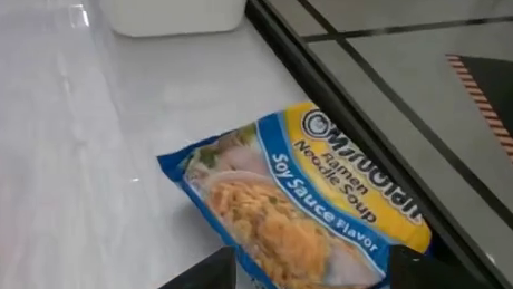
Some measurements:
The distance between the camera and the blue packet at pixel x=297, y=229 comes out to 0.184m.
